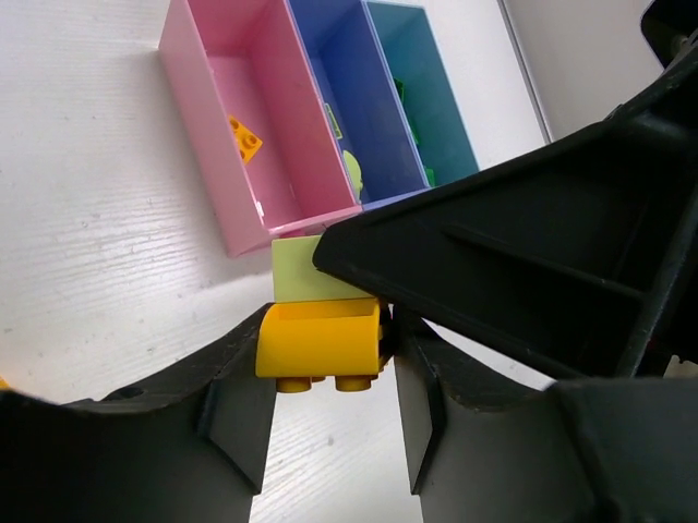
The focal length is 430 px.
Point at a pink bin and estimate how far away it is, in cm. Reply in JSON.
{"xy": [233, 55], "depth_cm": 34.1}
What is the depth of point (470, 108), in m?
0.514
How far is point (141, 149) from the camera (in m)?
0.293
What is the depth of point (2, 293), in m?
0.237
